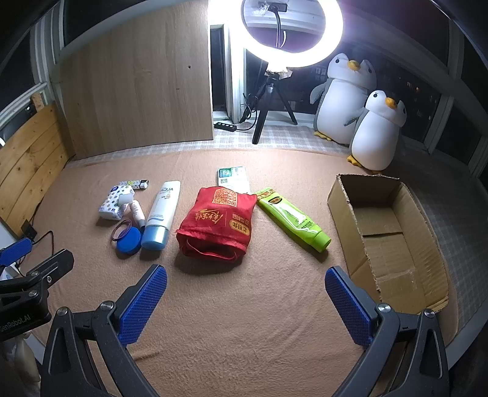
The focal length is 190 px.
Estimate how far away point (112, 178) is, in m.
0.39
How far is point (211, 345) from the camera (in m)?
0.19
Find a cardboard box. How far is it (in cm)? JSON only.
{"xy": [392, 254], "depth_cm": 25.1}
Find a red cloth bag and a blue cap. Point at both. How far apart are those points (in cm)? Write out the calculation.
Red cloth bag: at (216, 229), depth ≈ 25.1 cm
Blue cap: at (156, 236), depth ≈ 25.8 cm
Difference across the image ≈ 9.4 cm
Depth difference = 25.8 - 25.1 = 0.7 cm
Straight-line distance = √(difference across the image² + depth difference²) = √(9.4² + 0.7²) = 9.4 cm
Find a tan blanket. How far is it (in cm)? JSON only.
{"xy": [256, 327], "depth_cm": 20.5}
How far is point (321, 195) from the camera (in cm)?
34.4
